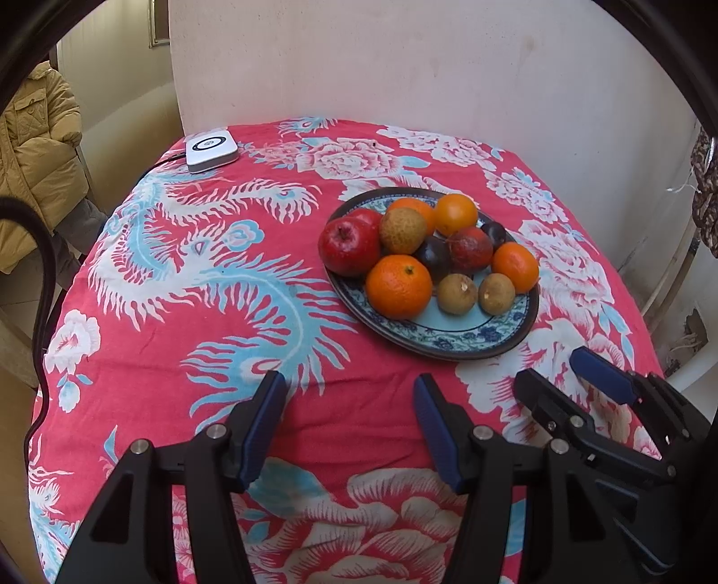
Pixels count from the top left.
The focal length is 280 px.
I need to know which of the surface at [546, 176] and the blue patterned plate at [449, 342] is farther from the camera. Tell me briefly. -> Probably the surface at [546, 176].
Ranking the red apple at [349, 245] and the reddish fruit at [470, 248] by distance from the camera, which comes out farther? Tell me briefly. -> Probably the reddish fruit.
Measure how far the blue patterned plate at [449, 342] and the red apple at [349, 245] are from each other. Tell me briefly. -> That's roughly 7.2 cm.
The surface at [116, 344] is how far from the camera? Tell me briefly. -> Somewhere near 12.5 cm.
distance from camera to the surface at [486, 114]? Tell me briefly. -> Estimated at 31.7 cm.
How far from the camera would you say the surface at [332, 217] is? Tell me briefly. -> That's 17.6 cm.
